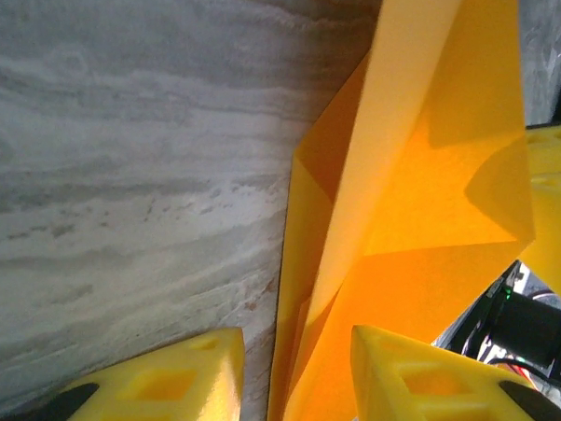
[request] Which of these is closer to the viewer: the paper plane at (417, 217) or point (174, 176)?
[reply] Point (174, 176)
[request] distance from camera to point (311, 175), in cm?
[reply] About 10.0cm
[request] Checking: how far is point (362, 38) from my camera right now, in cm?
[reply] About 10.1cm
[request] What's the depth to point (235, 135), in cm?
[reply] About 7.9cm
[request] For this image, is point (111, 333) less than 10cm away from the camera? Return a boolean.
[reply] True
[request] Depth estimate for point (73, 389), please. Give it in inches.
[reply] About 2.5in
